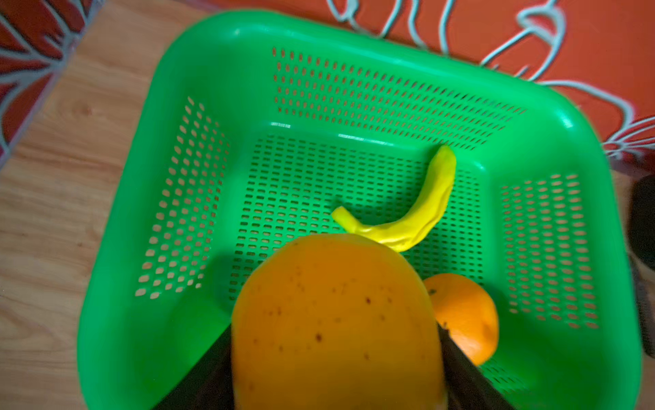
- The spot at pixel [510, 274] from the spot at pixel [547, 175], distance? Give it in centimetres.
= 10.5
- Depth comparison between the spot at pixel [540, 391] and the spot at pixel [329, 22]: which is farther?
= spot at pixel [329, 22]
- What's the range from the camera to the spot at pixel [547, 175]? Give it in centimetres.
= 23.8
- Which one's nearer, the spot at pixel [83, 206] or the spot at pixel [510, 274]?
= spot at pixel [83, 206]
